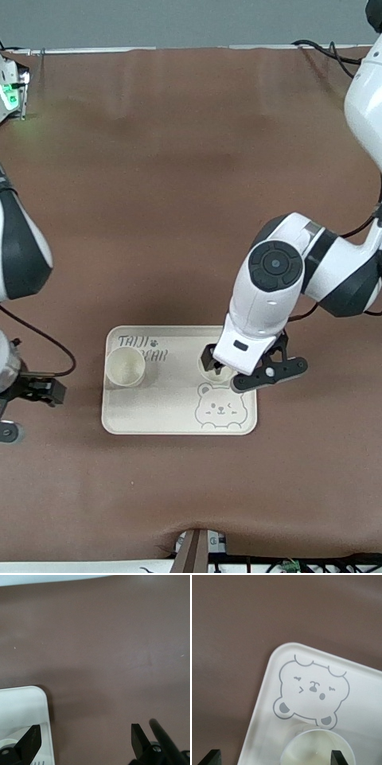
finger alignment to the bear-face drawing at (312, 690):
right 1.8 in and up 2.1 in
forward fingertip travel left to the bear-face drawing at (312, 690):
3.9 in
